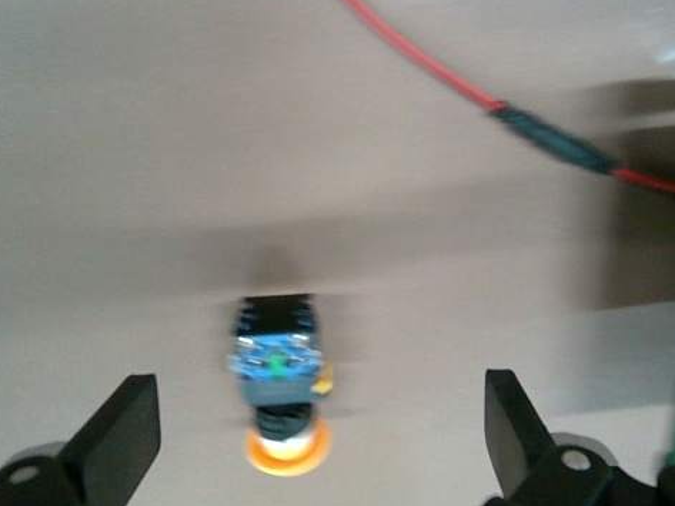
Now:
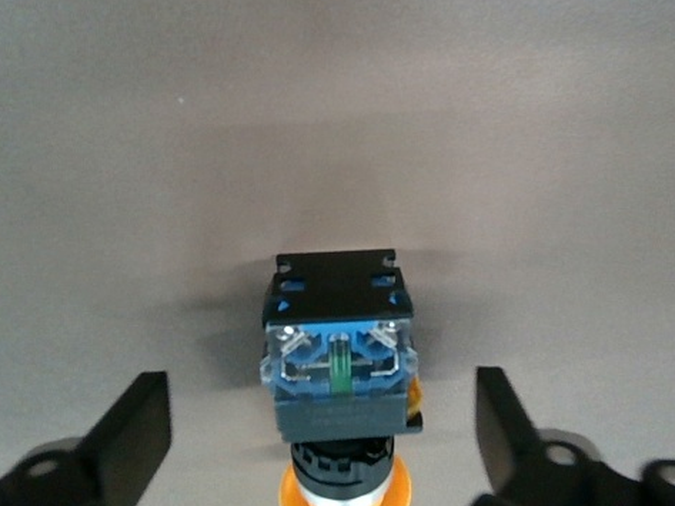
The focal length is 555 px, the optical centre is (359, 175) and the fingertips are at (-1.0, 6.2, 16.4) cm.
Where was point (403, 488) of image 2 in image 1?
[324, 437]
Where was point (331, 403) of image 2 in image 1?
[273, 382]
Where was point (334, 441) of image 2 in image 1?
[276, 405]
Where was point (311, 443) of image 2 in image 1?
[263, 407]
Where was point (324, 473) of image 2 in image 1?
[271, 425]
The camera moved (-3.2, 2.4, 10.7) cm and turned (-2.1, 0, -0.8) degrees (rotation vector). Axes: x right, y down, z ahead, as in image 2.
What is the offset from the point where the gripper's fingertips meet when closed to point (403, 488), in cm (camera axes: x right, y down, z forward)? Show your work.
Match in image 1: (324, 437)
Lens distortion: small
With the camera's turn undone = (324, 437) rotated by (2.1, 0, 0.8) degrees = (321, 412)
Disparity in x = 321 - 403 = -82 px
Pixels from centre = 321 - 359 = -38 px
Depth = (focal length * move right - pixels from centre * move ahead) / disparity = (555 * (-3.2) - (-38) * 10.7) / (-82) = (-1776 - (-406.6)) / (-82) = -1369.4 / (-82) = 16.7 cm
Right of the camera = (x - centre x) * depth / focal length = (403 - 359) * 16.7 / 555 = 1.3 cm
Down from the camera = (y - centre y) * depth / focal length = (488 - 175) * 16.7 / 555 = 9.4 cm
From the fingertips = (right, down, depth) - fingertips = (1.3, 9.4, 16.7) - (-1.0, 6.2, 16.4) = (2.3, 3.2, 0.3) cm
Between the fingers? no
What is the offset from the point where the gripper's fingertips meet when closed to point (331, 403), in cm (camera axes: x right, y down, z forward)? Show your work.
Match in image 1: (273, 382)
Lens distortion: small
With the camera's turn undone = (273, 382) rotated by (2.1, 0, 0.8) degrees = (271, 358)
Disparity in x = 271 - 331 = -60 px
Pixels from centre = 271 - 359 = -88 px
Depth = (focal length * move right - pixels from centre * move ahead) / disparity = (555 * (-3.2) - (-88) * 10.7) / (-60) = (-1776 - (-941.6)) / (-60) = -834.4 / (-60) = 13.9 cm
Right of the camera = (x - centre x) * depth / focal length = (331 - 359) * 13.9 / 555 = -0.7 cm
Down from the camera = (y - centre y) * depth / focal length = (403 - 175) * 13.9 / 555 = 5.7 cm
From the fingertips = (right, down, depth) - fingertips = (-0.7, 5.7, 13.9) - (-1.0, 6.2, 16.4) = (0.3, -0.5, -2.5) cm
Between the fingers? yes
